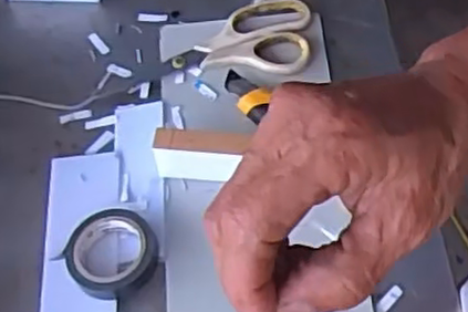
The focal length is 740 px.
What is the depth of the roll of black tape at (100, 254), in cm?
51.9
